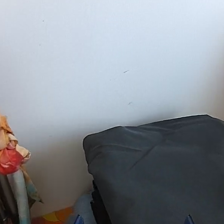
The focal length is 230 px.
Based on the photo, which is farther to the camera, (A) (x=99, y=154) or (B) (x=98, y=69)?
(B) (x=98, y=69)

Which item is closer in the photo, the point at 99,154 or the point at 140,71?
the point at 99,154

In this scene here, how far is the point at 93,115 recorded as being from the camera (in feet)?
1.213

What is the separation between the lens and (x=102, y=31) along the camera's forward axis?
0.327 meters

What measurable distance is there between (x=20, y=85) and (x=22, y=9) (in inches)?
4.10

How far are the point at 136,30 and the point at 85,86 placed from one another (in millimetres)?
114

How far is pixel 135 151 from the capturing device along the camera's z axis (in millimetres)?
290

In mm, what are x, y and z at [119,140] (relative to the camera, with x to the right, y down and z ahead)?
(9, 37, 301)

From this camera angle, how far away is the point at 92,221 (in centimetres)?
33.1

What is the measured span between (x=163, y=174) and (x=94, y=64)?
185 millimetres

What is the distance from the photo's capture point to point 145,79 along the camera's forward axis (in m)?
0.382

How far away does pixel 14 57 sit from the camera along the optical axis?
292 millimetres

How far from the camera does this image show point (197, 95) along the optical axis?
43.7 cm

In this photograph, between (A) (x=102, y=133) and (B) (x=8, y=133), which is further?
(A) (x=102, y=133)

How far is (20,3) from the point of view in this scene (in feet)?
0.884

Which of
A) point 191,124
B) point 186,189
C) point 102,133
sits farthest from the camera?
point 191,124

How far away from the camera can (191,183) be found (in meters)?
0.252

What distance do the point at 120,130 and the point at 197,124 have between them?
13.2 centimetres

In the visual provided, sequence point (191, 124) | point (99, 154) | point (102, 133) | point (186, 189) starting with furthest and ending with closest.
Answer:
point (191, 124) → point (102, 133) → point (99, 154) → point (186, 189)

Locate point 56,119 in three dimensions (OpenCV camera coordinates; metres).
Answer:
(-0.083, 0.010, 0.347)

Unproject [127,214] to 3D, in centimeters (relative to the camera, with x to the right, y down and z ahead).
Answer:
(1.4, 9.6, 20.7)

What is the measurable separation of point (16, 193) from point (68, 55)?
7.94 inches

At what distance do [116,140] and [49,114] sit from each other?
11.3cm
